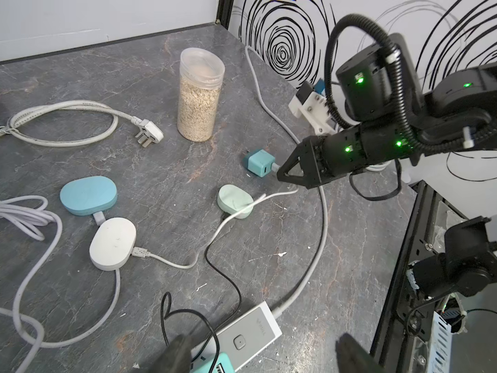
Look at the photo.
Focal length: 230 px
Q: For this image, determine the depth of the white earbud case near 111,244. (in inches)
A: 10.7 in
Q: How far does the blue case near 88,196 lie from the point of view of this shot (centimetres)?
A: 29.1 cm
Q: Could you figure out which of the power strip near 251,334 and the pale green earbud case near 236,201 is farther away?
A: the pale green earbud case
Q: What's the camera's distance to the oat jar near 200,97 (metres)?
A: 0.358 m
